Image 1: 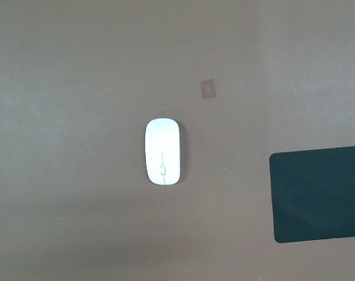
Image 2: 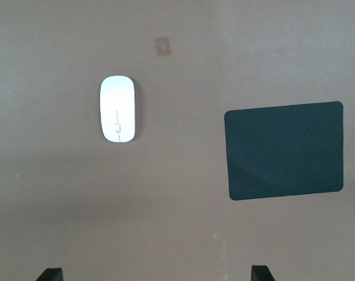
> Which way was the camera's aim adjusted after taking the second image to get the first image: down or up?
Up.
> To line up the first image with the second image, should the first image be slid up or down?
Up.
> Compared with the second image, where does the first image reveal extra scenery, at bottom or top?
Top.
